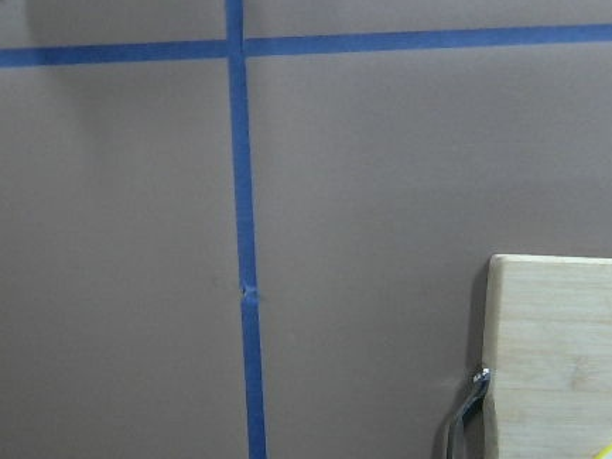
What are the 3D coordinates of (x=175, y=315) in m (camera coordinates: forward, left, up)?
(0.362, 0.073, -0.048)

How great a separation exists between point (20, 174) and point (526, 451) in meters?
0.32

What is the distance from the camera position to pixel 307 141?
1.207 ft

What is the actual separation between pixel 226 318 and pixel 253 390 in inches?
1.73

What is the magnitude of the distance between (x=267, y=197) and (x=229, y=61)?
7.7cm

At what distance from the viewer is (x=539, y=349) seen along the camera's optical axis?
372 mm

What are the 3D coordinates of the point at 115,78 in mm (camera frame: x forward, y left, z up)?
(354, 104, 82)

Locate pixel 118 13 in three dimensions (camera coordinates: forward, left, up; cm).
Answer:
(35.3, 10.2, 11.7)

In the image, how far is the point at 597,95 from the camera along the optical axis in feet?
1.27

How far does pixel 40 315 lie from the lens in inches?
13.91

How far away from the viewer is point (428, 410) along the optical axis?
15.01 inches

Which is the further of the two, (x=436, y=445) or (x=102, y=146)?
(x=436, y=445)

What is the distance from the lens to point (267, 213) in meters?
0.37

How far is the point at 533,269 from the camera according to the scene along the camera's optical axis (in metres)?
0.37

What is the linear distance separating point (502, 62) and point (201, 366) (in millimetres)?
240

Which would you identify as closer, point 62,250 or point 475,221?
point 62,250

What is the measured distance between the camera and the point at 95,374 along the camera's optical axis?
14.09 inches

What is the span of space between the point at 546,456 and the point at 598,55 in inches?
8.97

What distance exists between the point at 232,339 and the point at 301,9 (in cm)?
18.7

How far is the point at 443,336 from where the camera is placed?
0.38 meters
